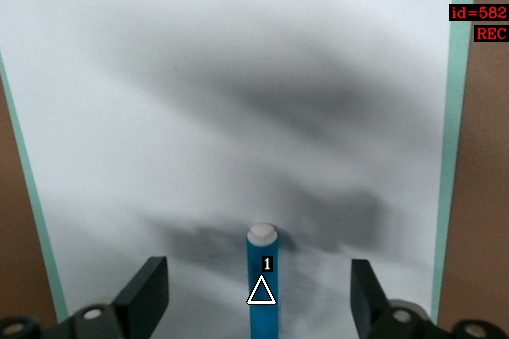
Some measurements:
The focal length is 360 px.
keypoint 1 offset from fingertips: 1 mm to the left, 18 mm down, 18 mm forward.
